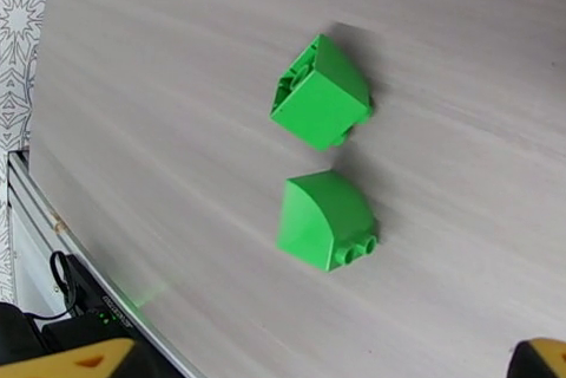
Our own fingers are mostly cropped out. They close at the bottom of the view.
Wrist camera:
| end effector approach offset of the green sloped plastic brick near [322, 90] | 4.9 inches. |
